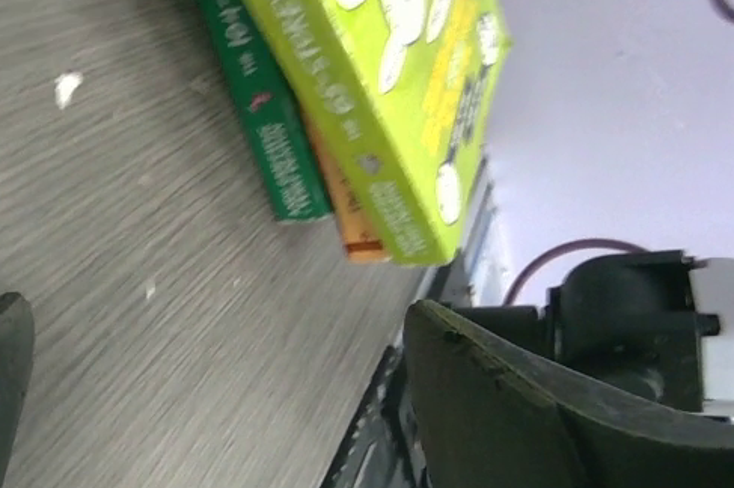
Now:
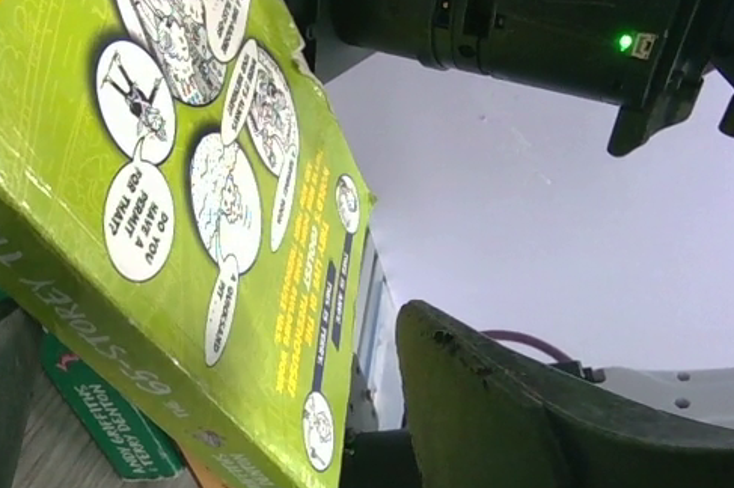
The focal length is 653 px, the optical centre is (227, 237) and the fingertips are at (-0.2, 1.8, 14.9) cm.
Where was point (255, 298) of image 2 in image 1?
[414, 68]
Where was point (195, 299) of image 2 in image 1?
[375, 41]
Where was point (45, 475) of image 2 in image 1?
[227, 195]
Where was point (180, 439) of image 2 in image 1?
[342, 169]
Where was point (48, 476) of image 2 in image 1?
[229, 198]
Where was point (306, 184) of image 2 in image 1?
[457, 6]
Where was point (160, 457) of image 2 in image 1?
[315, 199]
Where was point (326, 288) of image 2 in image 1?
[462, 95]
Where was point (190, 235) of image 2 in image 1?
out of view
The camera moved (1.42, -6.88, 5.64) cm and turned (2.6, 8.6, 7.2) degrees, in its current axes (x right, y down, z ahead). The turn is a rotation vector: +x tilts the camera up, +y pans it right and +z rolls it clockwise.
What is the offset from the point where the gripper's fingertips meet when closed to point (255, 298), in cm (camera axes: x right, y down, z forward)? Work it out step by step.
Match in image 1: (414, 68)
Lens distortion: small
Corrected for the turn = (414, 68) rotated by (-2.6, -8.6, -7.2) degrees = (291, 88)
Parallax in y = 88 − 298 = -210 px
Pixels from centre = 88 − 237 = -149 px
Depth = (focal length × move down − pixels from centre × move ahead) ÷ parallax = (653 × (-6.88) − (-149) × 5.64) ÷ (-210) = (-4492.64 − (-840.36)) ÷ (-210) = -3652.28 ÷ (-210) = 17.4 cm
Right of the camera = (x − centre x) × depth ÷ focal length = (255 − 227) × 17.4 ÷ 653 = 0.7 cm
Down from the camera = (y − centre y) × depth ÷ focal length = (298 − 237) × 17.4 ÷ 653 = 1.6 cm
Offset = (right, down, depth) − fingertips = (0.7, 1.6, 17.4) − (-0.2, 1.8, 14.9) = (0.9, -0.2, 2.5) cm
If I closed now, would that point be between the fingertips? no
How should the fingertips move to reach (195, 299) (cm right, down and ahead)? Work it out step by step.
Match in image 1: (375, 41)
Lens distortion: small
Corrected for the turn = (375, 41) rotated by (-2.6, -8.6, -7.2) degrees = (251, 66)
Parallax in y = 66 − 299 = -233 px
Pixels from centre = 66 − 237 = -171 px
Depth = (focal length × move down − pixels from centre × move ahead) ÷ parallax = (653 × (-6.88) − (-171) × 5.64) ÷ (-233) = (-4492.64 − (-964.44)) ÷ (-233) = -3528.2 ÷ (-233) = 15.1 cm
Right of the camera = (x − centre x) × depth ÷ focal length = (195 − 227) × 15.1 ÷ 653 = -0.7 cm
Down from the camera = (y − centre y) × depth ÷ focal length = (299 − 237) × 15.1 ÷ 653 = 1.4 cm
Offset = (right, down, depth) − fingertips = (-0.7, 1.4, 15.1) − (-0.2, 1.8, 14.9) = (-0.5, -0.4, 0.2) cm
If I closed now, would that point be between the fingertips? yes
